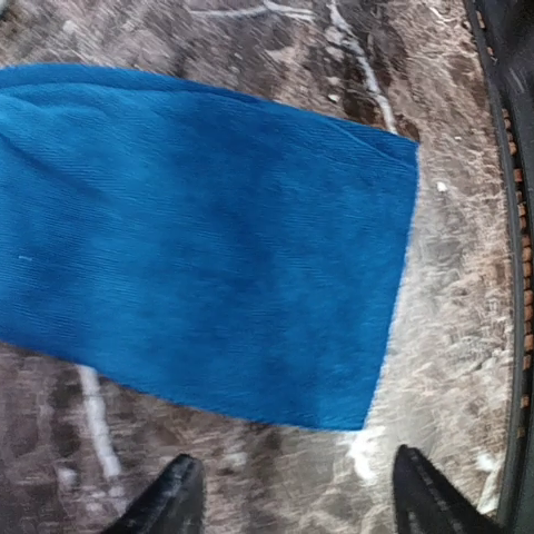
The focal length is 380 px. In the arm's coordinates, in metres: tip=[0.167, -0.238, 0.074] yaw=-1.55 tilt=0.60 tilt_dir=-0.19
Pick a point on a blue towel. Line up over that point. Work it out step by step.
Blue towel: pixel (191, 239)
Spot straight below the gripper: (277, 420)
Gap right in the image: about -0.034 m
Gap up in the image: about 0.075 m
Image right, in the arm's axes = (cos(yaw), sin(yaw)) = (cos(-1.55), sin(-1.55)) = (0.021, -1.000)
Image up, in the arm's axes = (-sin(yaw), cos(yaw)) = (1.000, 0.021)
Move = gap right * image right + gap up * image up = -0.034 * (0.021, -1.000) + 0.075 * (1.000, 0.021) = (0.074, 0.036) m
Goal = tip + move = (0.167, -0.238) + (0.074, 0.036) = (0.241, -0.202) m
Distance to move = sqrt(0.074^2 + 0.036^2) = 0.082 m
Lined up to begin with (within 0.02 m)? 0.082 >= 0.02, so no
